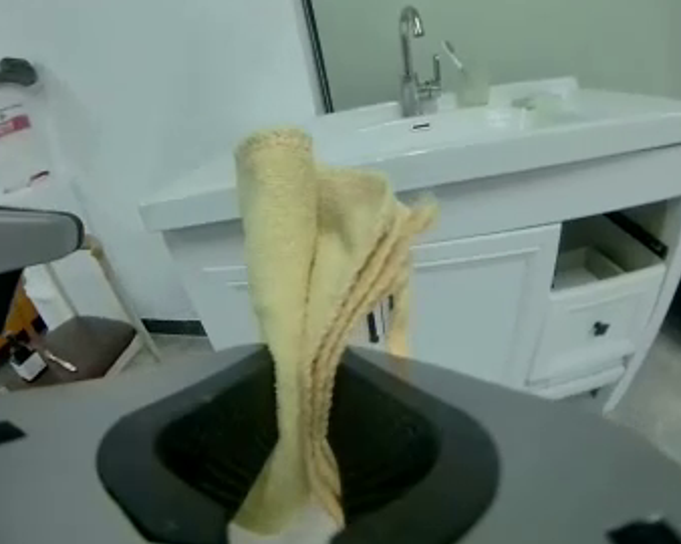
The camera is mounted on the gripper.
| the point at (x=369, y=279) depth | 10.0 centimeters. |
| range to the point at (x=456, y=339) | 56.7 centimeters. |
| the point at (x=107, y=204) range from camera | 99.3 centimeters. |
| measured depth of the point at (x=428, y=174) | 36.4 centimeters. |
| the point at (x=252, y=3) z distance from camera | 60.8 centimeters. |
